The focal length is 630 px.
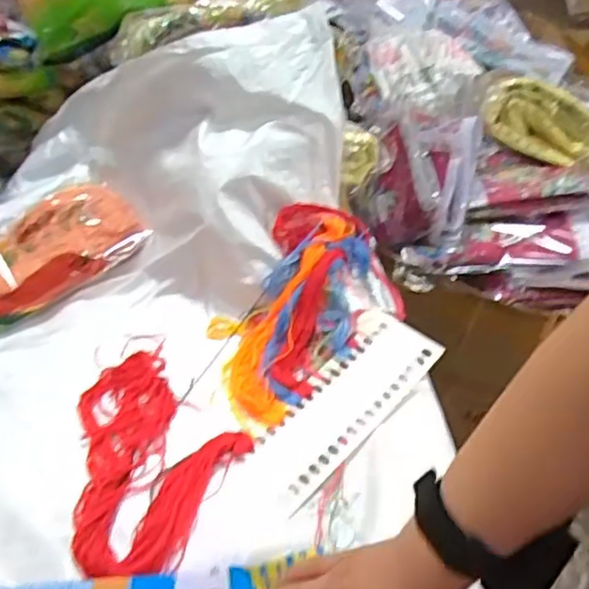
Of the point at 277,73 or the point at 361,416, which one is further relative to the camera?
the point at 277,73

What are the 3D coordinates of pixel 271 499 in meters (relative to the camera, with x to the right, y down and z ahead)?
(-0.021, 0.183, 0.568)

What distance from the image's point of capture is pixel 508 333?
1.142 metres

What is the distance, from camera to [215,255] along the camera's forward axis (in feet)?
2.344

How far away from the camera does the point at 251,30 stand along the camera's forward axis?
2.298 ft

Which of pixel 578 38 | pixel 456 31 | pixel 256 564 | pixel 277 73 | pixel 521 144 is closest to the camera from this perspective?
pixel 256 564

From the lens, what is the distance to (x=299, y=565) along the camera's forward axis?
49.5 cm

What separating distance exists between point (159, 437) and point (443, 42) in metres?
1.450

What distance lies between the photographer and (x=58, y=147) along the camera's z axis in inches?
31.63

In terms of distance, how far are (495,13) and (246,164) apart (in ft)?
5.321

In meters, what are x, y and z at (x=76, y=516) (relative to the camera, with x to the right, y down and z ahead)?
(-0.182, 0.185, 0.529)

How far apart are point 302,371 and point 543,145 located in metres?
0.835

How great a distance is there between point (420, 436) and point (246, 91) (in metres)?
0.422

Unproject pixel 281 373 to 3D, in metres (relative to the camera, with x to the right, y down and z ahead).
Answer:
(-0.014, 0.082, 0.657)

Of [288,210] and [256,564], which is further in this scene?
[288,210]

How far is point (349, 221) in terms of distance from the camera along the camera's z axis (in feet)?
2.426

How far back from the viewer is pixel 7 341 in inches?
26.52

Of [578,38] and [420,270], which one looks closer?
[420,270]

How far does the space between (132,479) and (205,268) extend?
25.7cm

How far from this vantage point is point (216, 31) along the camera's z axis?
2.278ft

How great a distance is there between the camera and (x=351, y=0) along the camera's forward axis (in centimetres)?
178.7

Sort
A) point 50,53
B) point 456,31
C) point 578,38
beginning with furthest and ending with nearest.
point 578,38, point 456,31, point 50,53

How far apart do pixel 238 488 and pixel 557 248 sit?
0.750 metres
